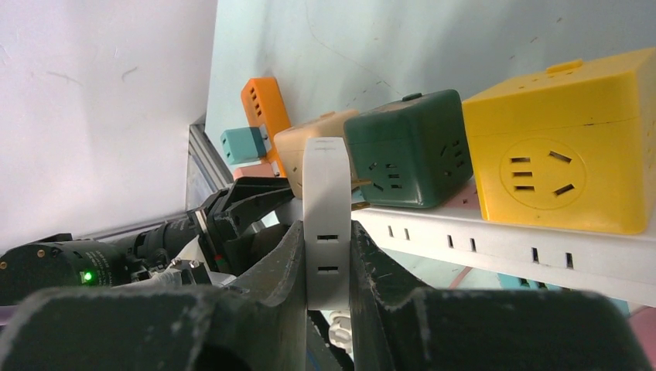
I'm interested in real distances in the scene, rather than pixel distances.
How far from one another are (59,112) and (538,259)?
2.355ft

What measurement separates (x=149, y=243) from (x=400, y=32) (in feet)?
0.877

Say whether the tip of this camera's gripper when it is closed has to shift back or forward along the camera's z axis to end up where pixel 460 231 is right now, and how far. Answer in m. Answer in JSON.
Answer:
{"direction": "forward", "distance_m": 0.025}

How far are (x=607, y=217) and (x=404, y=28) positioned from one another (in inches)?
8.25

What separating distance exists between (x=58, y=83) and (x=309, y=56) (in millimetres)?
452

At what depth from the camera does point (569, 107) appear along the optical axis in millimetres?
119

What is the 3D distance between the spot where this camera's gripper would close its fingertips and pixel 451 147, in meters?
0.091

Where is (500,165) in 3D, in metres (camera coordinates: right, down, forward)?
(0.074, -0.010, 0.145)

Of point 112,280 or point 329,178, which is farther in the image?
point 112,280

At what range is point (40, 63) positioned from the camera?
507 mm

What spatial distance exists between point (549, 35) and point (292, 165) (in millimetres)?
190

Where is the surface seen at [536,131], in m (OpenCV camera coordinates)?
(0.081, -0.022, 0.129)

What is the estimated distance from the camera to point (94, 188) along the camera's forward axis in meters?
0.701

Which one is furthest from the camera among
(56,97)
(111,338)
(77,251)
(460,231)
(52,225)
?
(52,225)

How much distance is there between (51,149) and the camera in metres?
0.598

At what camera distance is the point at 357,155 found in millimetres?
210

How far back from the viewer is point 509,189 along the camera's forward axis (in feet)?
0.479

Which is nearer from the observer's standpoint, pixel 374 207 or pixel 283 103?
pixel 374 207

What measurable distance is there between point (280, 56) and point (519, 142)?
0.348m

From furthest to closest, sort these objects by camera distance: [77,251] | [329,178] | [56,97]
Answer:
[56,97] → [77,251] → [329,178]

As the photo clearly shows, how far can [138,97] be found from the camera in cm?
62.9

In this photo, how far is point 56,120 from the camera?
57.1cm

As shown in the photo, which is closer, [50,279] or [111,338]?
[111,338]

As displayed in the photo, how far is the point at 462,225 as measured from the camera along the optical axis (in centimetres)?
17.2

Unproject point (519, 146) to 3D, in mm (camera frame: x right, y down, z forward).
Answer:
(78, -17, 136)

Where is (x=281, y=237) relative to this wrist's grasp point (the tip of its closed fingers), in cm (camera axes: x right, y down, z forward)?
(-4.5, 2.9, 15.5)

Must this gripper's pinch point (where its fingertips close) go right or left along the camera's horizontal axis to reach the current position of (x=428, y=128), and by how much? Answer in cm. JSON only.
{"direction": "right", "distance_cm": 5.4}
